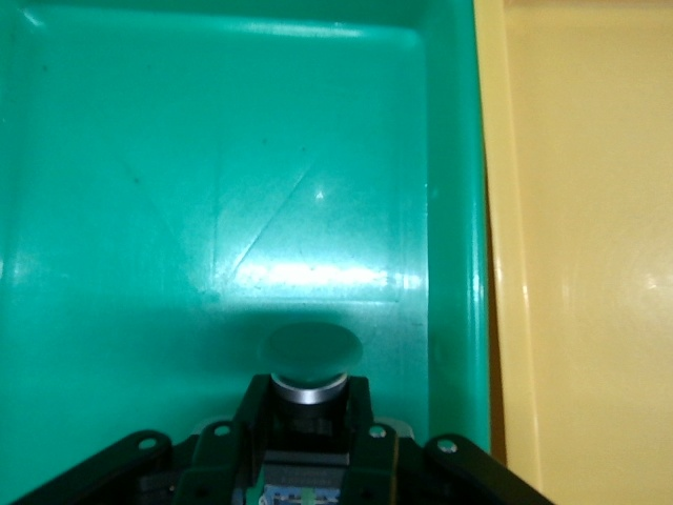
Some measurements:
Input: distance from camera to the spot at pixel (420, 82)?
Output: 21.8 centimeters
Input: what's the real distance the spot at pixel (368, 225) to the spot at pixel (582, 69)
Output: 15.1 centimeters
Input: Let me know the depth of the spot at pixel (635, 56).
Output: 22.8 centimeters
